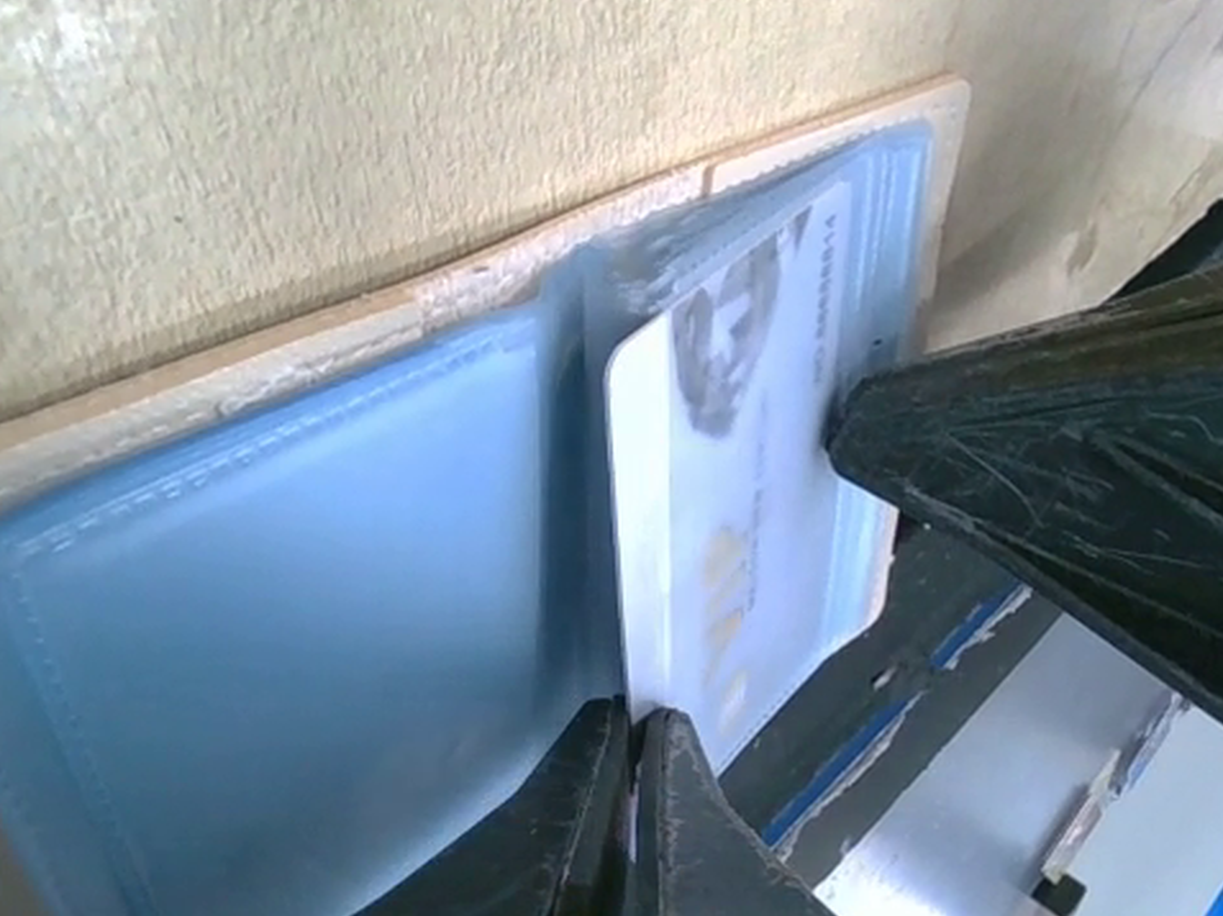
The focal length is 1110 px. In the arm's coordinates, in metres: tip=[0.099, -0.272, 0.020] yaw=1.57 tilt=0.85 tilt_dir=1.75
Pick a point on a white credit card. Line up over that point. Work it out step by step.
White credit card: pixel (719, 527)
Going straight down, the gripper lands at: (567, 677)
Offset right in the picture ≈ 0.021 m
Offset up in the picture ≈ 0.020 m
Picture right, in the arm's axes = (cos(yaw), sin(yaw)) = (cos(1.57), sin(1.57)) = (0.001, 1.000)
Picture up, in the arm's axes = (-sin(yaw), cos(yaw)) = (-1.000, 0.001)
Move = offset right × picture right + offset up × picture up = 0.021 × (0.001, 1.000) + 0.020 × (-1.000, 0.001) = (-0.020, 0.021) m
Goal = tip + move = (0.099, -0.272) + (-0.020, 0.021) = (0.079, -0.251) m
Distance to move = √((-0.020)² + 0.021²) = 0.029 m
Lined up to begin with (within 0.02 m)? 0.029 ≥ 0.02, so no
